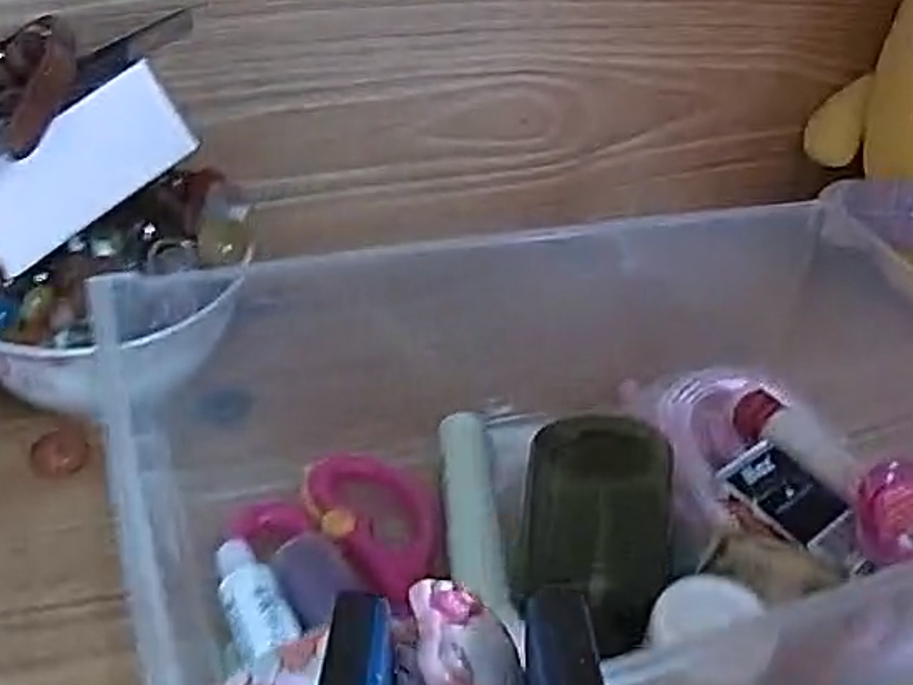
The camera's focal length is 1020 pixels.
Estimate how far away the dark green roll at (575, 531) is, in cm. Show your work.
Real size ~ 4.1 cm
Edges: (521, 524), (674, 544)
Size in the image = sqrt((674 - 521)**2 + (544 - 524)**2) = 154 px
Depth = focal length * real size / size in the image = 1020 * 4.1 / 154 = 27.2 cm
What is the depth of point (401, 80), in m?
0.392
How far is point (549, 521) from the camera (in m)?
0.263
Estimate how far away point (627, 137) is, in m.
0.446
